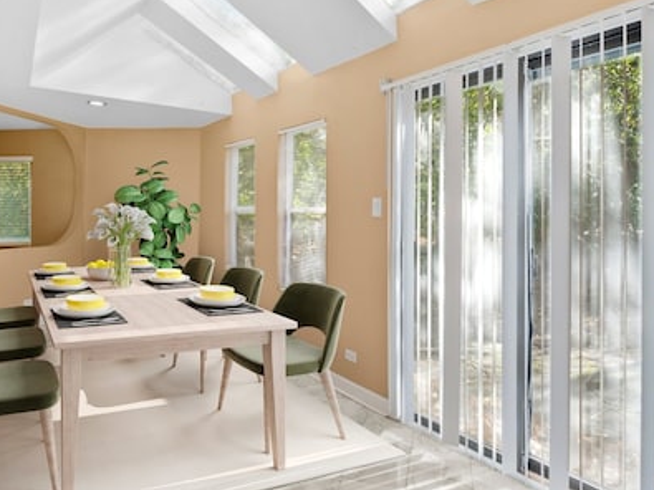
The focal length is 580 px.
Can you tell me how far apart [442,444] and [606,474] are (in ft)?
2.90

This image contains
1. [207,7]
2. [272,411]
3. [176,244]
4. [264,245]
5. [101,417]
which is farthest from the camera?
[176,244]

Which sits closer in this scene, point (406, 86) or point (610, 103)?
point (610, 103)

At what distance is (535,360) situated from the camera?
2.70 meters

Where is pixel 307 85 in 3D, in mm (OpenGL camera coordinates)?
(-156, 1230, -4409)

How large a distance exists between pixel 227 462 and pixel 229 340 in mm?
658

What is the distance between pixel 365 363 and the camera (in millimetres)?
3803

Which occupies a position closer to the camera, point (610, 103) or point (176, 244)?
point (610, 103)

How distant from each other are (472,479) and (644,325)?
107 centimetres

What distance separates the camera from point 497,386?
9.36 feet

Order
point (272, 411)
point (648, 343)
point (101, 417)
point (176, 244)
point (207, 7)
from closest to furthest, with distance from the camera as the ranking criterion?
point (648, 343) → point (272, 411) → point (101, 417) → point (207, 7) → point (176, 244)

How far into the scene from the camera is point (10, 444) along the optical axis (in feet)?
9.58

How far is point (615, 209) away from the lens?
2.25 metres

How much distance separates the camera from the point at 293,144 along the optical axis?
481 cm

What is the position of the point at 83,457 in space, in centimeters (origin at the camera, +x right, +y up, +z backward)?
(-117, -102, -280)

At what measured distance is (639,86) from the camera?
7.07ft

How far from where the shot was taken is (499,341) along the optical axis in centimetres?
282

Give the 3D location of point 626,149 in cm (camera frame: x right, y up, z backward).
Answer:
(111, 36, -220)

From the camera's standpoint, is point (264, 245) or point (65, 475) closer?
point (65, 475)

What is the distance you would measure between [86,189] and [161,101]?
5.63ft

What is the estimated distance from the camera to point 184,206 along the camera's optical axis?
22.1 ft

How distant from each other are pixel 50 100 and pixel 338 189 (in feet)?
9.66

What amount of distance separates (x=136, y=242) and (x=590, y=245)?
17.5ft
